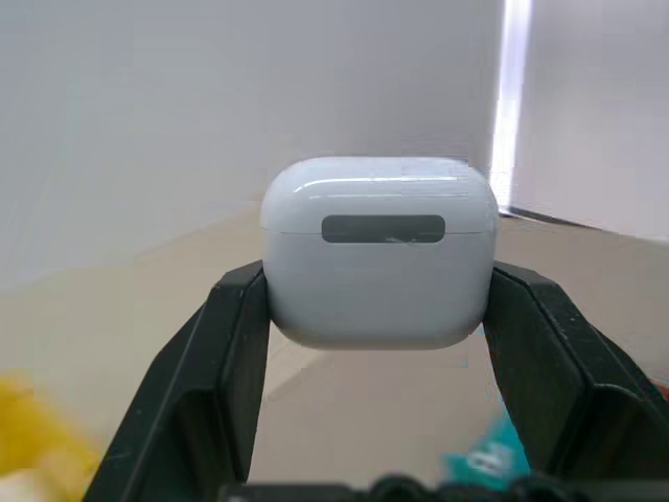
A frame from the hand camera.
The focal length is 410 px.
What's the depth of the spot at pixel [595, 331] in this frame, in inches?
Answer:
The spot at pixel [595, 331] sits about 2.6 in away.
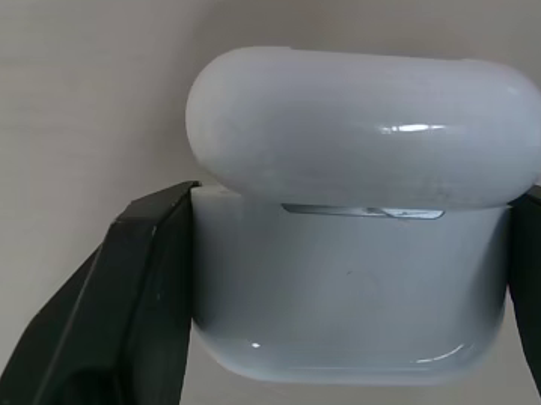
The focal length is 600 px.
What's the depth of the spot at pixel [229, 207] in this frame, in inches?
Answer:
The spot at pixel [229, 207] sits about 3.4 in away.
